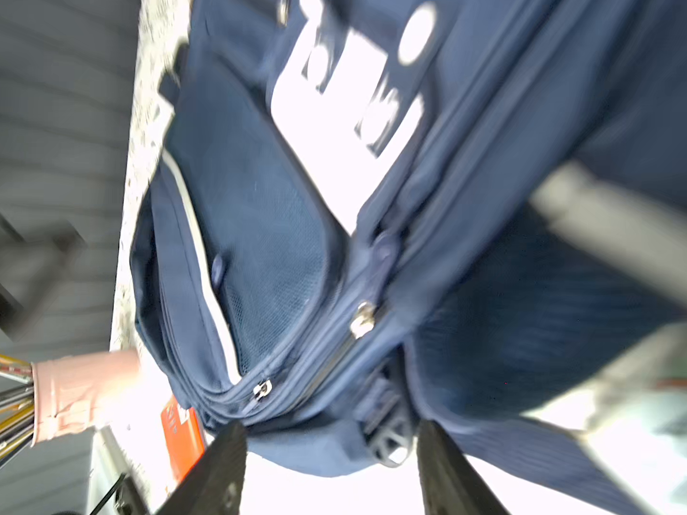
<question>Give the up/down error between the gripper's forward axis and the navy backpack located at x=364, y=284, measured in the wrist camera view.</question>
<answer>1.7 centimeters up</answer>
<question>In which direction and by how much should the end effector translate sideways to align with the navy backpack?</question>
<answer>1.0 centimeters right</answer>
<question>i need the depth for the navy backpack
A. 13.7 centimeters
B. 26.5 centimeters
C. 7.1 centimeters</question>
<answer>A. 13.7 centimeters</answer>
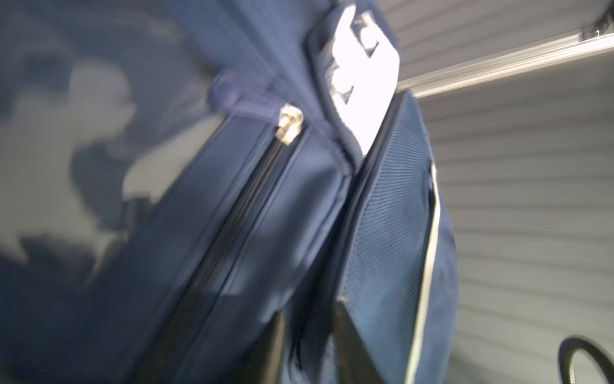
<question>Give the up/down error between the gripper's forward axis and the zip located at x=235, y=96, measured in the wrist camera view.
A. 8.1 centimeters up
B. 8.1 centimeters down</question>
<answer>A. 8.1 centimeters up</answer>
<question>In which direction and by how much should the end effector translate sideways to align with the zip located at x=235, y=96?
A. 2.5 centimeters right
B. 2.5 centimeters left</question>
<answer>B. 2.5 centimeters left</answer>
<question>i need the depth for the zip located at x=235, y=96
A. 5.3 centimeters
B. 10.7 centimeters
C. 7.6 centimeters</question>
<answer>C. 7.6 centimeters</answer>
